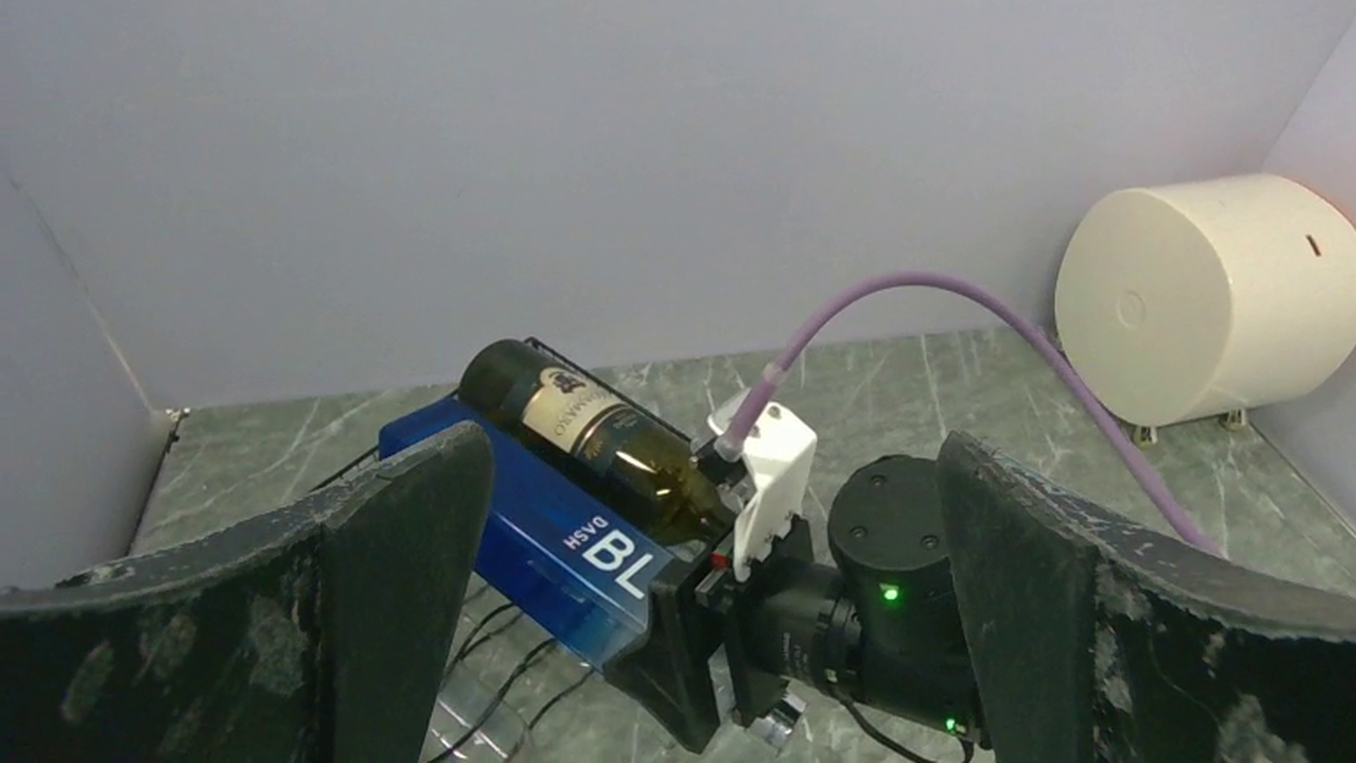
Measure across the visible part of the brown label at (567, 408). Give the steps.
Real size ~ 5.3 cm
Edges: (547, 440), (587, 379)
Apparent size = sqrt((587 - 547)**2 + (440 - 379)**2) = 73 px
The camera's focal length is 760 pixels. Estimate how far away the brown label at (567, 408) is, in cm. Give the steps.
Depth = focal length * real size / apparent size = 760 * 5.3 / 73 = 55.2 cm
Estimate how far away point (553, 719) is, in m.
0.555
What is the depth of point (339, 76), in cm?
58.0
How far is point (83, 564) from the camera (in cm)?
59.7
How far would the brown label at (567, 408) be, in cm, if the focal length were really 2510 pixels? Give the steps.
Depth = focal length * real size / apparent size = 2510 * 5.3 / 73 = 182.2 cm
